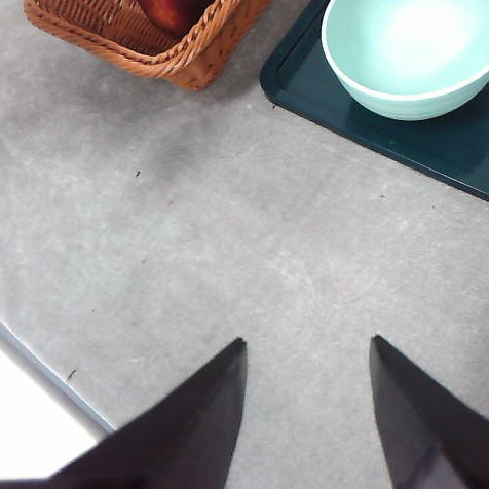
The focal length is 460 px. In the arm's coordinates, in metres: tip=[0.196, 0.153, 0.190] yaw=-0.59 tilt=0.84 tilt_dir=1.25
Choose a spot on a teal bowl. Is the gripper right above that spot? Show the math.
Teal bowl: pixel (413, 57)
Going straight down, the gripper lands at: (386, 408)
Gap right in the picture ≈ 0.037 m
Gap up in the picture ≈ 0.240 m
Picture right, in the arm's axes = (cos(yaw), sin(yaw)) = (cos(-0.59), sin(-0.59)) = (0.831, -0.556)
Picture up, in the arm's axes = (-sin(yaw), cos(yaw)) = (0.556, 0.831)
Move = gap right × picture right + gap up × picture up = 0.037 × (0.831, -0.556) + 0.240 × (0.556, 0.831) = (0.164, 0.179) m
New position = tip + move = (0.196, 0.153) + (0.164, 0.179) = (0.360, 0.332) m
Distance to move = √(0.164² + 0.179²) = 0.243 m
Lined up (within 0.02 m)? 0.243 ≥ 0.02, so no
